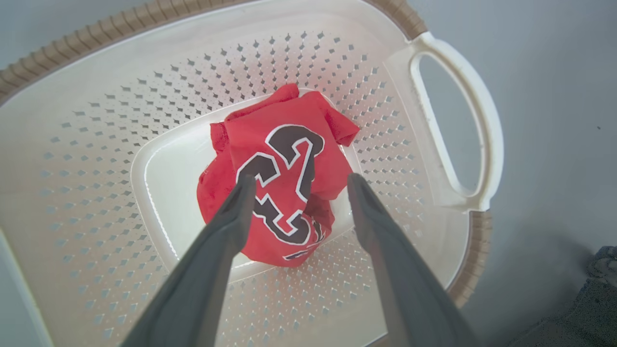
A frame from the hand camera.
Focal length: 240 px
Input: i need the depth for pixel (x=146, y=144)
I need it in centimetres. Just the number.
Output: 25.8
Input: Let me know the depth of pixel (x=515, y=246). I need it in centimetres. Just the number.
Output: 33.3
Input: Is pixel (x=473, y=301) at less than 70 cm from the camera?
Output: Yes.
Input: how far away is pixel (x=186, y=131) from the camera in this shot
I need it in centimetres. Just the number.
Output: 26.9
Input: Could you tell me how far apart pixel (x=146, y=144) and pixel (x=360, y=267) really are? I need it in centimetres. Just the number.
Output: 25.9
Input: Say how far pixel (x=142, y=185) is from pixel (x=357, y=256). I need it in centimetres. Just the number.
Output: 25.0
